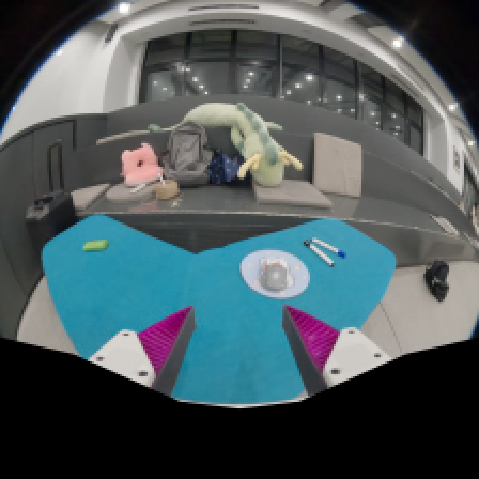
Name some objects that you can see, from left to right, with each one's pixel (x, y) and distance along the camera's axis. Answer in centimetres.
- green object: [99, 244], 53.8 cm
- pink plush toy: [140, 165], 116.9 cm
- beige cushion: [165, 189], 97.3 cm
- gray backpack: [187, 159], 109.8 cm
- dark blue bag: [221, 170], 116.8 cm
- light blue plate: [249, 268], 51.9 cm
- green dragon plush toy: [266, 161], 99.9 cm
- gray ball: [274, 276], 45.3 cm
- beige cushion: [289, 191], 110.6 cm
- beige cushion: [336, 163], 123.1 cm

